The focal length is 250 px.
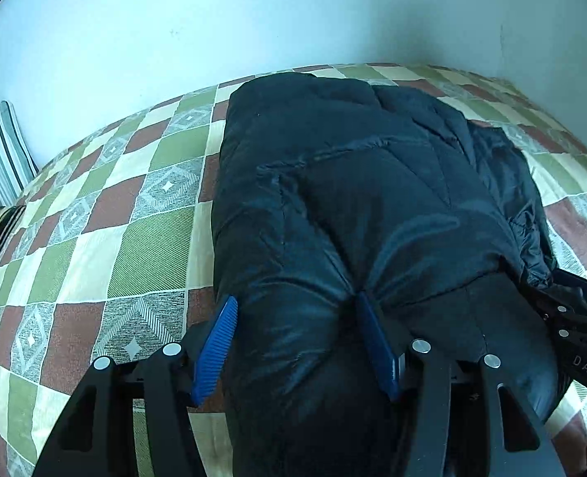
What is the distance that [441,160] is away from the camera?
138 millimetres

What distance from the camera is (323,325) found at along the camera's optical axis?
0.326 feet

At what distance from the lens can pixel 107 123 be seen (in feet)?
1.758

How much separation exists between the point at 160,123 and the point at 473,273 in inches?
20.86

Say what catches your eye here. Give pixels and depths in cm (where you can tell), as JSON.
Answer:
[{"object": "black puffer jacket", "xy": [360, 218], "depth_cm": 11.7}, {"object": "checkered bedspread", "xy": [92, 239], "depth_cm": 24.7}, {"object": "wall", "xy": [257, 21]}]

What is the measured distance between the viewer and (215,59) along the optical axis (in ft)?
1.647

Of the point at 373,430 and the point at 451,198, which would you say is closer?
the point at 373,430

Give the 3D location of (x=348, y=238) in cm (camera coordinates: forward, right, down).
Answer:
(11.4, 2.5, 0.0)

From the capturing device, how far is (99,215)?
27.5 cm

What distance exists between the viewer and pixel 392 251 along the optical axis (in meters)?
0.110

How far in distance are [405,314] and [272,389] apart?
2.54 inches

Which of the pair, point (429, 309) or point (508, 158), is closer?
point (429, 309)

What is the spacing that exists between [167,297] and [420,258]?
0.617ft

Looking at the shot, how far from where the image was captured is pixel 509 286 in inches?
3.81

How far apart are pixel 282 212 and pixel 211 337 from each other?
0.068 meters

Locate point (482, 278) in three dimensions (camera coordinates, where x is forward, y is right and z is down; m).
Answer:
(0.102, 0.096, 0.020)

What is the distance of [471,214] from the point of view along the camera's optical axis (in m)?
0.121
